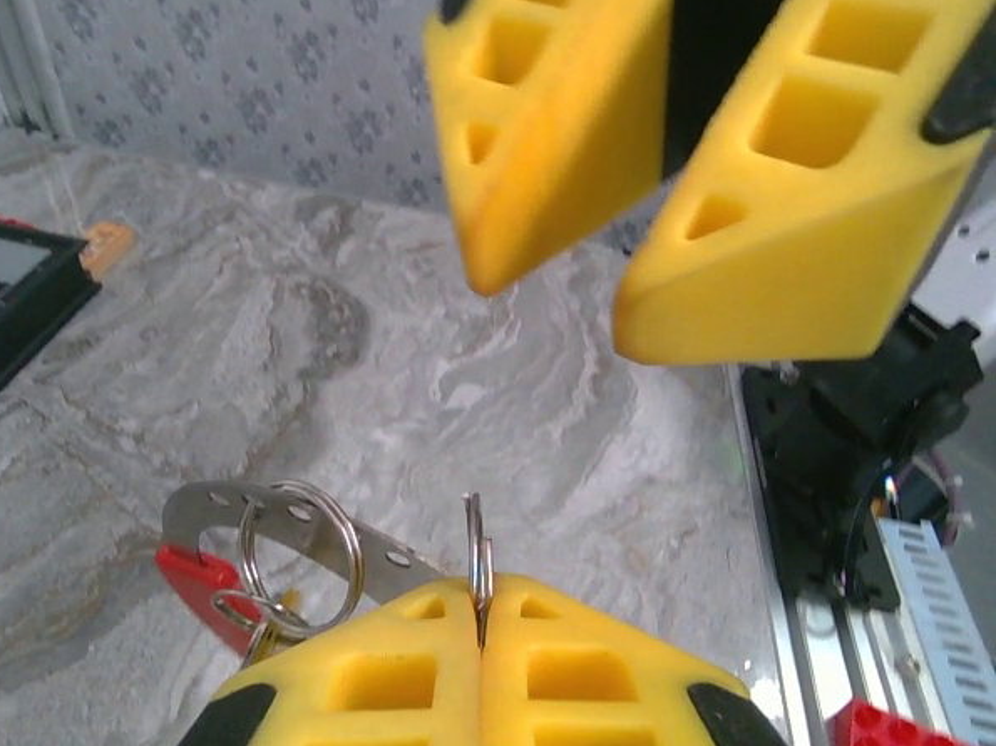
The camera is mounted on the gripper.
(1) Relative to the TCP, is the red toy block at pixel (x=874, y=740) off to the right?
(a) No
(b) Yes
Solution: (b)
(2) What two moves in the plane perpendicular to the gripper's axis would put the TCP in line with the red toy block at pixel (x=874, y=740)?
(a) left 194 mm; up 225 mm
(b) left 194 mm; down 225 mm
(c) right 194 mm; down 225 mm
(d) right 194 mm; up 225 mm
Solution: (c)
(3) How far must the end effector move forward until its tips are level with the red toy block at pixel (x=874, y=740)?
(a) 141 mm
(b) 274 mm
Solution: (a)
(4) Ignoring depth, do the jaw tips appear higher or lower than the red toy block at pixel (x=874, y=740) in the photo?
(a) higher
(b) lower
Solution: (a)
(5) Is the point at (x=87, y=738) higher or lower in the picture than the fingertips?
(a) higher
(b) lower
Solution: (b)
